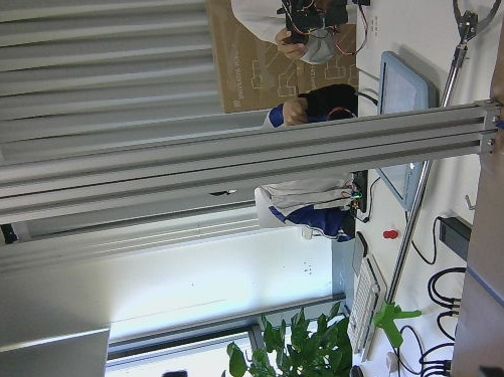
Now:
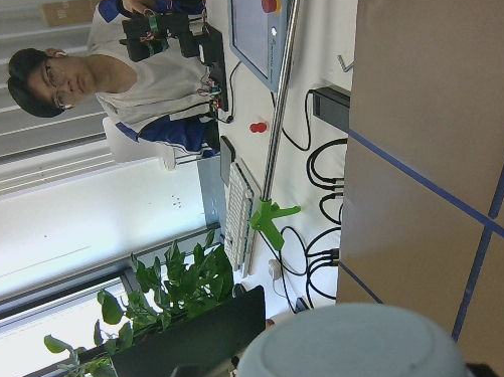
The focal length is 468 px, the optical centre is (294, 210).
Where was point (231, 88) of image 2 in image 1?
[371, 195]
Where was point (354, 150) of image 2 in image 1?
[470, 283]
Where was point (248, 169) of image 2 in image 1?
[378, 266]
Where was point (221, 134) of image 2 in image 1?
[357, 229]
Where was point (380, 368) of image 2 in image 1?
out of view
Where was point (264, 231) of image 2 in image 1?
[385, 329]
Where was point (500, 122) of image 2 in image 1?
out of view
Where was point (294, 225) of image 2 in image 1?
[414, 326]
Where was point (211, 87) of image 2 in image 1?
[353, 191]
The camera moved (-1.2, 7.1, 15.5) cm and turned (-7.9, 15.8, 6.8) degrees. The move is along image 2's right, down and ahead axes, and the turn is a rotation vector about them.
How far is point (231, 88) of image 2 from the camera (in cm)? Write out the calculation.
In image 1: (371, 195)
Lens distortion: small
Corrected for the turn = (371, 195) rotated by (7.9, -15.8, -6.8) degrees = (235, 128)
Parallax in y = 128 - 88 = 40 px
Pixels from centre = 128 - 210 = -82 px
Depth = (focal length * move down - pixels from centre * move ahead) / parallax = (468 * 7.1 - (-82) * 15.5) / 40 = (3322.8 - (-1271)) / 40 = 4593.8 / 40 = 114.8 cm
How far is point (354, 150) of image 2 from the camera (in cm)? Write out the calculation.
In image 1: (470, 283)
Lens distortion: small
Corrected for the turn = (470, 283) rotated by (7.9, -15.8, -6.8) degrees = (336, 203)
Parallax in y = 203 - 150 = 53 px
Pixels from centre = 203 - 210 = -7 px
Depth = (focal length * move down - pixels from centre * move ahead) / parallax = (468 * 7.1 - (-7) * 15.5) / 53 = (3322.8 - (-108.5)) / 53 = 3431.3 / 53 = 64.7 cm
